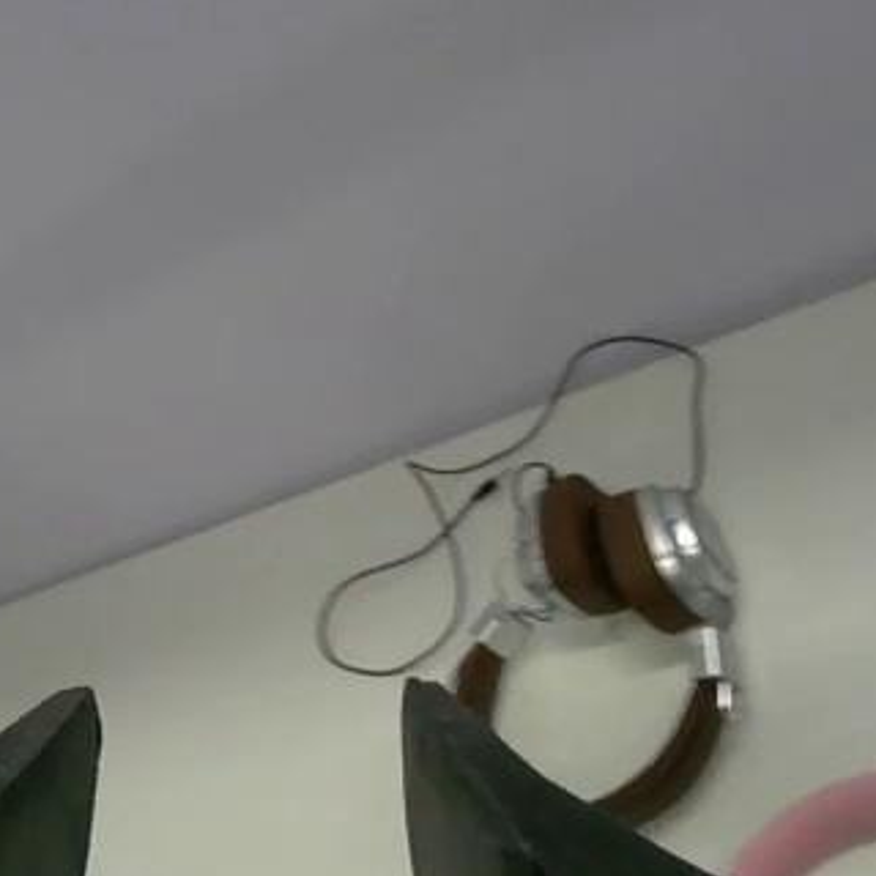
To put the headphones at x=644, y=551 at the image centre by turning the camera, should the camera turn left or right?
Right.
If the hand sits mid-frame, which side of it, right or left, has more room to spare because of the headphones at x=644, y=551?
Left.
